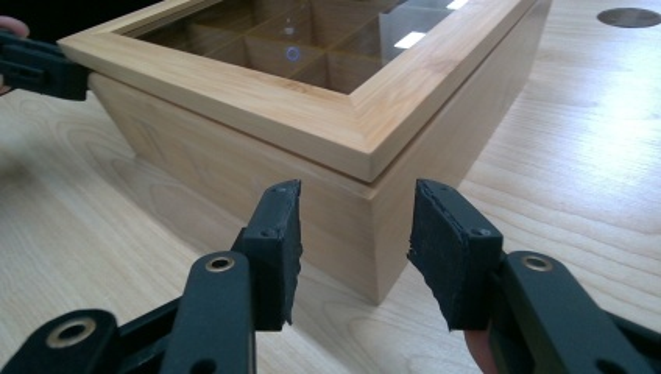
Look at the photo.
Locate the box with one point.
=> (x=234, y=109)
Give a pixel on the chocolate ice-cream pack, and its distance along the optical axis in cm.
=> I don't see a chocolate ice-cream pack.
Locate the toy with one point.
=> I can't spot any toy.
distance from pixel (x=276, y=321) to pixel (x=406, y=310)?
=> 9.6 cm
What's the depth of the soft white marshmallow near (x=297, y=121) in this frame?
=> This photo doesn't show any soft white marshmallow.
